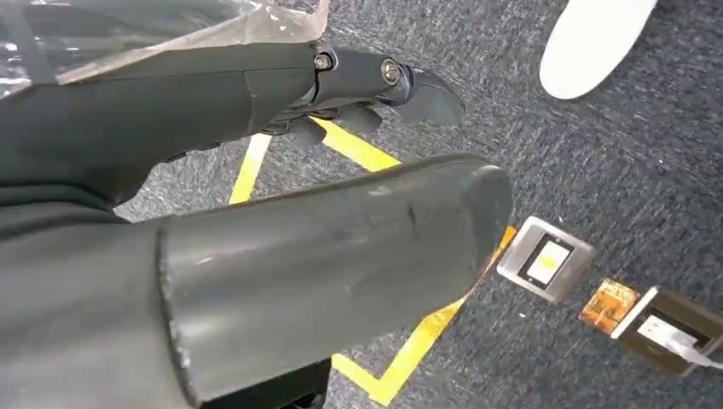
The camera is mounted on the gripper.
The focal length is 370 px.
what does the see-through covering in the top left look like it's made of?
Clear plastic film
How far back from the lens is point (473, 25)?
545 mm
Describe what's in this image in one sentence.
A dark robotic hand, partly covered in clear plastic, is above a grey carpet marked with yellow tape, with two small box-like devices on the right and part of a white rounded object at the top.
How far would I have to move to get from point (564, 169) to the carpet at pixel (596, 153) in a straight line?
46 mm
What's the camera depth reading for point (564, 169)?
541 mm
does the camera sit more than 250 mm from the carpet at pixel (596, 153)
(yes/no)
yes
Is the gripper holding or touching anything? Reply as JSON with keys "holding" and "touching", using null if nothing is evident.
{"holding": null, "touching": null}
